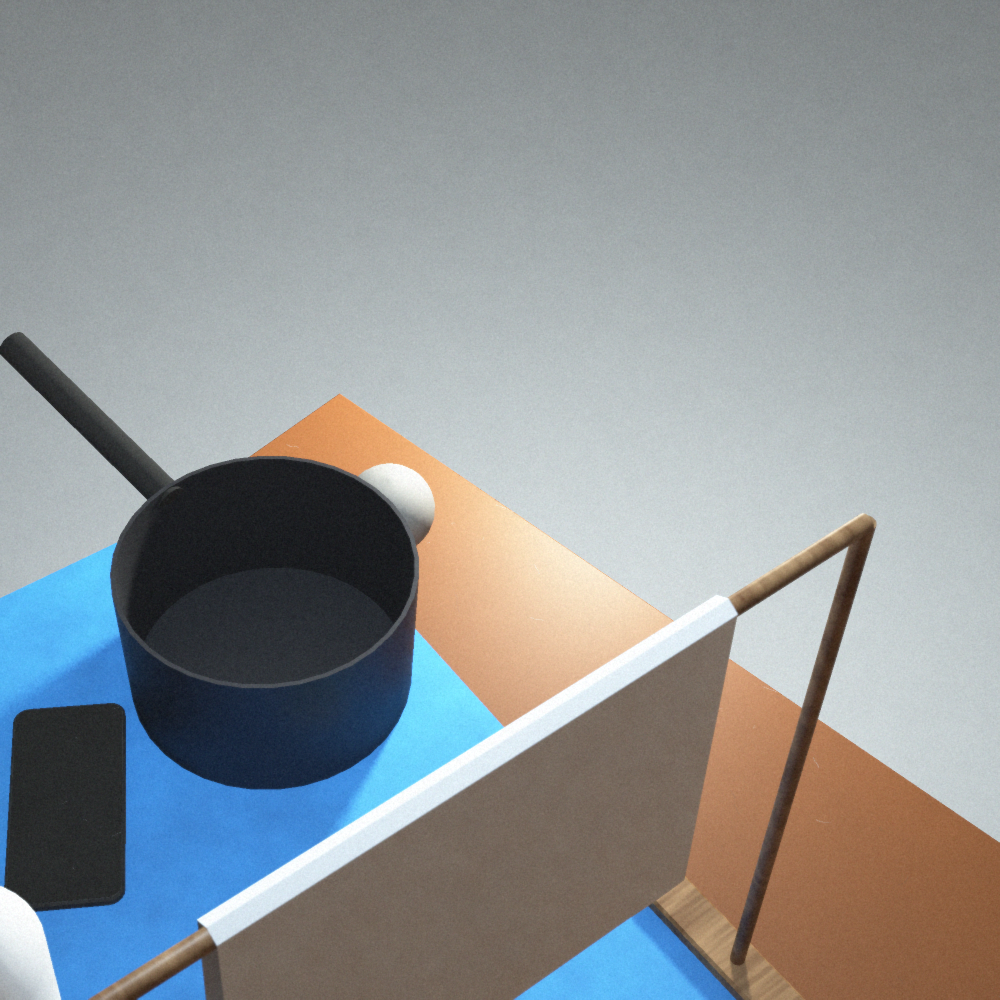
For this image, determine the depth of the phone at pixel (67, 807). In meters, please. Just the number. 1.19
Please report the distance between the lens and the pot at pixel (253, 604). In meters, please. Just the number. 1.32
The surface at (274, 634) — depth? In meters, please. Just the number. 1.30
I'm wondering how far the surface at (274, 634) is from the phone at pixel (67, 807). In meters, please. Just the number. 0.19
Tell me the distance between the camera and the surface at (544, 49). In meters, please. Just the number. 2.94
Find the distance between the surface at (164, 638) and the camera. In meters, please. Just the number. 1.29
Could you estimate how far the surface at (186, 985) is from the camera? In meters, please. Just the number. 1.12
Camera distance of the surface at (499, 230)? In meters, please. Just the number. 2.62
